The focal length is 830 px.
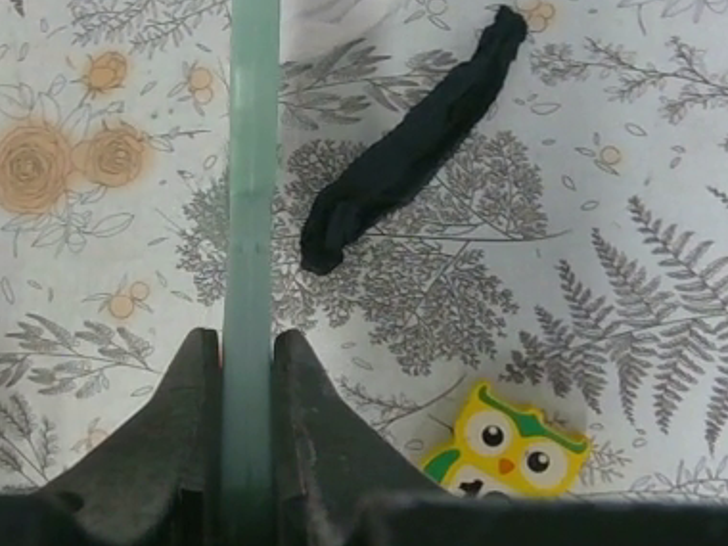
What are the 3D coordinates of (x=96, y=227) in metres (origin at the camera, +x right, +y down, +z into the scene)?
(-0.120, -0.021, 0.360)

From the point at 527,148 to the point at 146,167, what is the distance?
0.536ft

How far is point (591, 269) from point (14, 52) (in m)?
0.272

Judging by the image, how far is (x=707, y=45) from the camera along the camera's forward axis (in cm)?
34.7

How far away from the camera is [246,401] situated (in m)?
0.114

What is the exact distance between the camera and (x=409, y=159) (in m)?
0.336

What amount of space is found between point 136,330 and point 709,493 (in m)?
0.240

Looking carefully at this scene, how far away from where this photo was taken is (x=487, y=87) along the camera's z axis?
0.341 metres

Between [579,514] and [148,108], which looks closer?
[579,514]

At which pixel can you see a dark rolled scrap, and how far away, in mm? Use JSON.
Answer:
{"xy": [410, 140], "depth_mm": 336}

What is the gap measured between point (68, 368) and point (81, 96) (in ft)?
0.406

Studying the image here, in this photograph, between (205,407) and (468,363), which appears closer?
(205,407)

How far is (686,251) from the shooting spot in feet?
1.129

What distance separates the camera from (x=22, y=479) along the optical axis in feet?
1.175

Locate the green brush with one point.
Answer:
[253,161]

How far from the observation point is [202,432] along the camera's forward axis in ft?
0.315

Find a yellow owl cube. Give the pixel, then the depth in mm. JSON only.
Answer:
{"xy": [504, 443], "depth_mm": 328}

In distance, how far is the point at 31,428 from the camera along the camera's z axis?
14.12 inches

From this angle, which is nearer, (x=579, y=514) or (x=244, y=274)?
(x=579, y=514)

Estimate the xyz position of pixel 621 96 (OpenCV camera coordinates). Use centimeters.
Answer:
(10.2, -7.1, 34.8)
